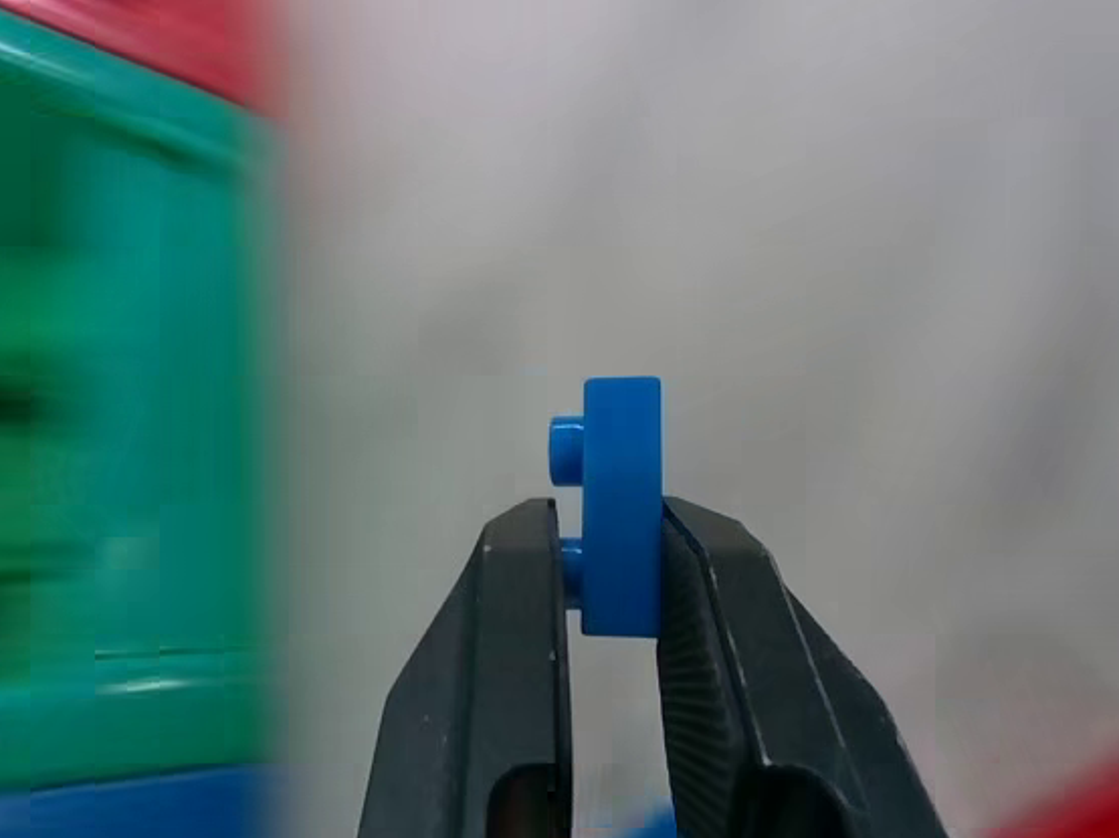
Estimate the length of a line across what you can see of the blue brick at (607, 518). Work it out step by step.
Real size ≈ 2.9 cm
Opposite edges: (605, 379), (609, 635)
Apparent size = √((609 − 605)² + (635 − 379)²) = 256 px
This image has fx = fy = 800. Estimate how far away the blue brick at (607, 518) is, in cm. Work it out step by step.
Depth = focal length × real size / apparent size = 800 × 2.9 / 256 = 9.1 cm
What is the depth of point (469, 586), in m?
0.076
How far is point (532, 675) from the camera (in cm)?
6.5
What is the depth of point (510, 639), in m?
0.069
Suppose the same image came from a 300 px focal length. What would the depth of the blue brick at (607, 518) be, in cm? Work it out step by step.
Depth = focal length × real size / apparent size = 300 × 2.9 / 256 = 3.4 cm
